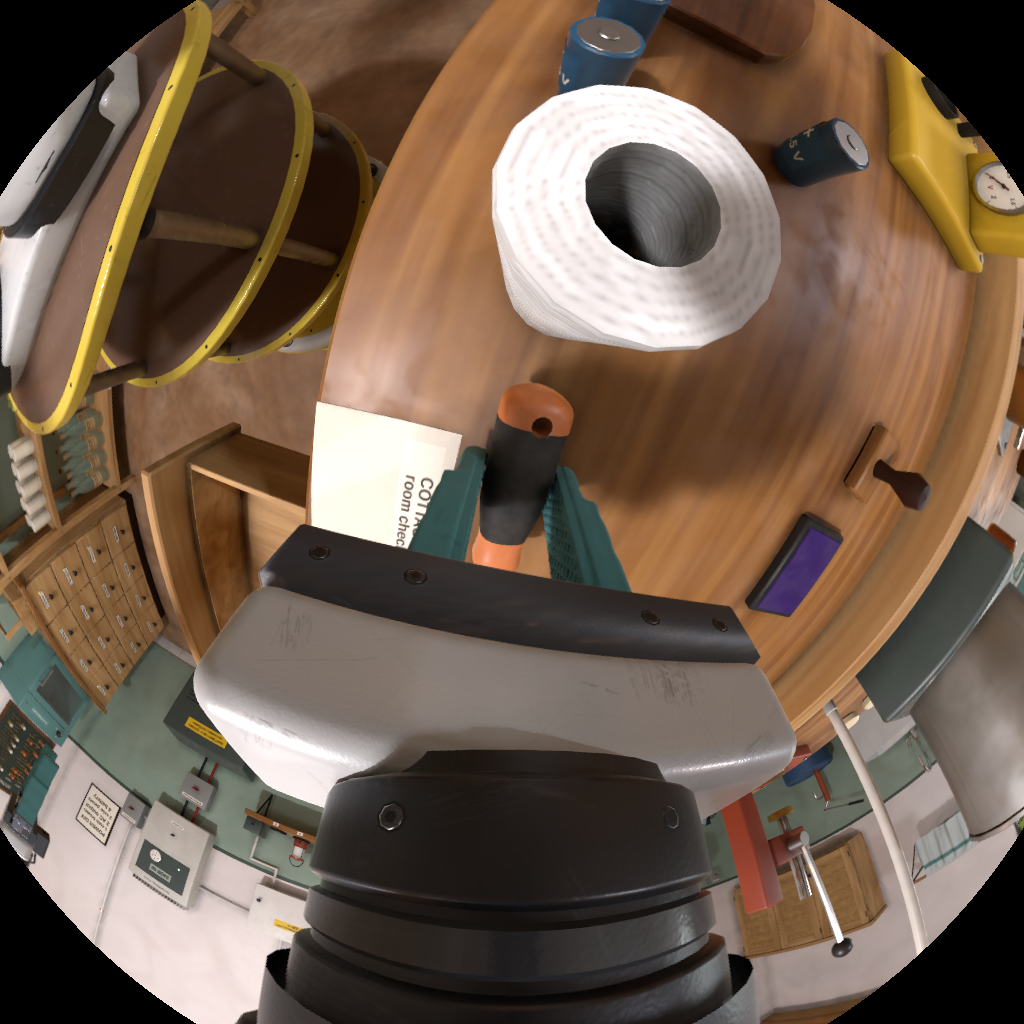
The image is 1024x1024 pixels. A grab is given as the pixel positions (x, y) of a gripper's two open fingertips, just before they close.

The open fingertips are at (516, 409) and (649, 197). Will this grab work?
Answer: No

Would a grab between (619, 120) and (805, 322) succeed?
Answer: No

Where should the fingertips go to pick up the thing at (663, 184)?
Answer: [[497, 145], [712, 346]]

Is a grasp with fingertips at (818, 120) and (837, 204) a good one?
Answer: Yes

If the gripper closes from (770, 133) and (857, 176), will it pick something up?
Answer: Yes

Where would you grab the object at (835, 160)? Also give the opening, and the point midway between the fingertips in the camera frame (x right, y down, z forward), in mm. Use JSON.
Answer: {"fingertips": [[791, 116], [841, 194]], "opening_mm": 55, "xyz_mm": [174, -203, 75]}

